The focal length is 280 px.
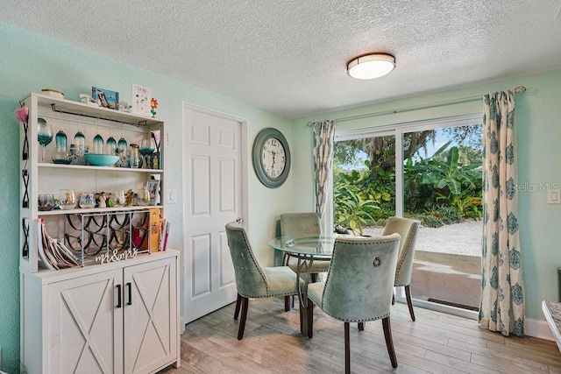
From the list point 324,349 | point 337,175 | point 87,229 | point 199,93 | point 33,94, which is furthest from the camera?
point 337,175

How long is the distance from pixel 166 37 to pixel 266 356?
237cm

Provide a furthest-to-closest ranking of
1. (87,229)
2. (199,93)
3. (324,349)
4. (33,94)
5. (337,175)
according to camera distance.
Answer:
(337,175) → (199,93) → (324,349) → (87,229) → (33,94)

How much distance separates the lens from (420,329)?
2545mm

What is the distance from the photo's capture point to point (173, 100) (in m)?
2.53

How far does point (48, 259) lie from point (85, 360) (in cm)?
60

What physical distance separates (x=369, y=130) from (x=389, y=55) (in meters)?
1.46

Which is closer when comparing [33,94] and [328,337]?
[33,94]

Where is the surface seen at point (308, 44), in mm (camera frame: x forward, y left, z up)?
(1935, -188, 975)

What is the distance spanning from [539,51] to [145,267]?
3.16m

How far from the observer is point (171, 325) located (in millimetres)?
2008

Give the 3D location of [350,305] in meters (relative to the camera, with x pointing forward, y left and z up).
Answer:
(1.92, -0.47, -0.80)

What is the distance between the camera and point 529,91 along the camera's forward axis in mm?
2477

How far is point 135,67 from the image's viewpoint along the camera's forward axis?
225 cm

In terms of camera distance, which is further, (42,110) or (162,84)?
(162,84)

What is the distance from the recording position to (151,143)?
2.07 meters

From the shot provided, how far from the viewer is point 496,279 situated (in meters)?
2.50

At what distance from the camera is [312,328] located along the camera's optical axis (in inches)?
97.4

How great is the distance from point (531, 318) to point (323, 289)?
6.31 ft

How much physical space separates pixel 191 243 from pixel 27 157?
152cm

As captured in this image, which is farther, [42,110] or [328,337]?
[328,337]

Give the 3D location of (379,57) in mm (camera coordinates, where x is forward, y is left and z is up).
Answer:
(2053, -720, 939)

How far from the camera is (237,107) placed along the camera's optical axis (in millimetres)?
3191
